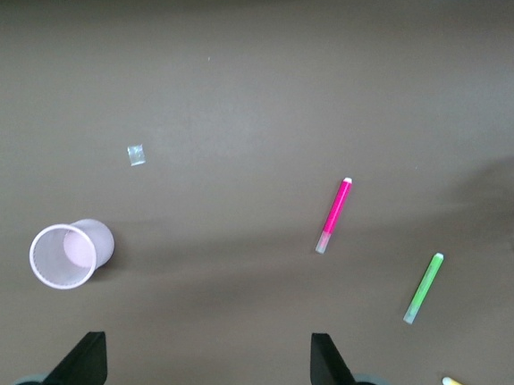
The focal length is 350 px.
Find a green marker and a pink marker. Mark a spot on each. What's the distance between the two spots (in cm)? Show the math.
Green marker: pixel (436, 262), depth ≈ 59.2 cm
Pink marker: pixel (347, 183), depth ≈ 56.8 cm
Gap in the image plane ≈ 21.0 cm
Depth gap = 59.2 - 56.8 = 2.4 cm
Total distance = √(gap in the image plane² + depth gap²) = √(21.0² + 2.4²) = 21.1 cm
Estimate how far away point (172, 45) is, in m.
0.539
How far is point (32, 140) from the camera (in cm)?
54.2
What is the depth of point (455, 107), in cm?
57.2
